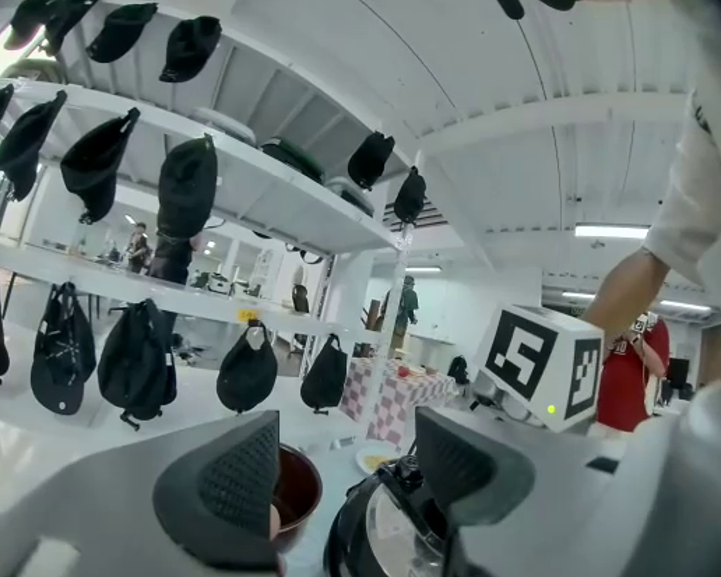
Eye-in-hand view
Prompt: the depth at point (537, 375)? Measure in mm.
Response: 113 millimeters

Prompt: distance from camera to point (171, 377)? Measure in mm.
Response: 344 millimeters

Prompt: Does point (208, 133) lie farther from the camera than point (459, 330)?
Response: no

Prompt: Check whether the distance from the camera to point (268, 235) exceeds 500 millimeters.
Response: yes

